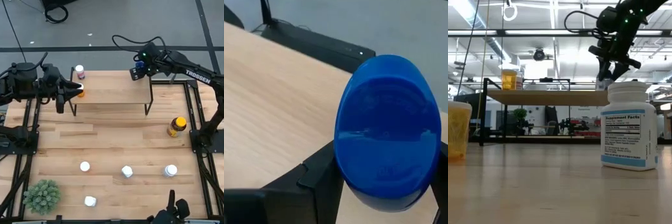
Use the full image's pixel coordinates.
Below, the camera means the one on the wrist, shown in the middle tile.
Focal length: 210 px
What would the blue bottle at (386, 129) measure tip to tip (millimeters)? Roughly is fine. Approx. 66 millimetres
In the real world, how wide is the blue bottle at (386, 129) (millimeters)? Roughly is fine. Approx. 40 millimetres
